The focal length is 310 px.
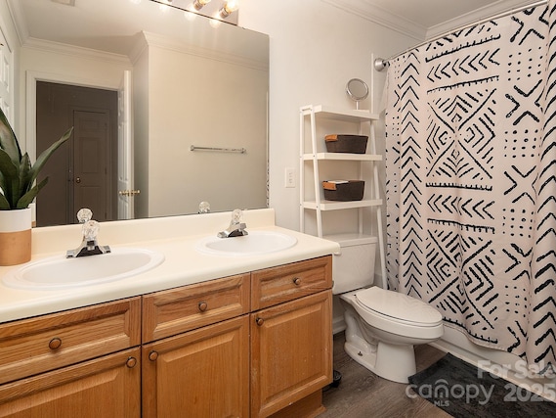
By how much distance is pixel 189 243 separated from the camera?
146 cm

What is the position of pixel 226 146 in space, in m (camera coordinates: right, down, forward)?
(-0.31, -0.37, 1.80)

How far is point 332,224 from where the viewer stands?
7.51ft

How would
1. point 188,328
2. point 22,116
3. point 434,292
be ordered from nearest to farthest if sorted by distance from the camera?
point 188,328 → point 22,116 → point 434,292

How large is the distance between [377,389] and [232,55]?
2.07 meters

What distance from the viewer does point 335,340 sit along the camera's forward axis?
2.23 meters

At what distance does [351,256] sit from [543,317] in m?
1.00

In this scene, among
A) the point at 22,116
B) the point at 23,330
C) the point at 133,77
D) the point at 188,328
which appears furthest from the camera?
the point at 133,77

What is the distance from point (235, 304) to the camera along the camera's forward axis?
3.85ft

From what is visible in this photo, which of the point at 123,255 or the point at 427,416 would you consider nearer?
the point at 123,255

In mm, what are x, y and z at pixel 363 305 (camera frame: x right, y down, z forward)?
(502, 575, 1851)

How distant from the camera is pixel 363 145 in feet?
7.01

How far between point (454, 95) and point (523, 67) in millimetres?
345

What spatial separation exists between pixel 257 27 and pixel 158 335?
1.76 metres

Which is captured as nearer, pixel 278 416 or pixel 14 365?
pixel 14 365

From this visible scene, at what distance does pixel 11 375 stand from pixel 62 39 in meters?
1.30

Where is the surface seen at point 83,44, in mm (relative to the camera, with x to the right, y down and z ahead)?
(-872, -735, 1346)

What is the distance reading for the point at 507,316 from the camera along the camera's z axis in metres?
1.81

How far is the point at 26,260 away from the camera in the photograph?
3.65 feet

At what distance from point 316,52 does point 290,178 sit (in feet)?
2.89

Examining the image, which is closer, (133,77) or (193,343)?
(193,343)

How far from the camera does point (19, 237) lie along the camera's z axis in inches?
42.5

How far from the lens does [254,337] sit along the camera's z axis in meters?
1.23
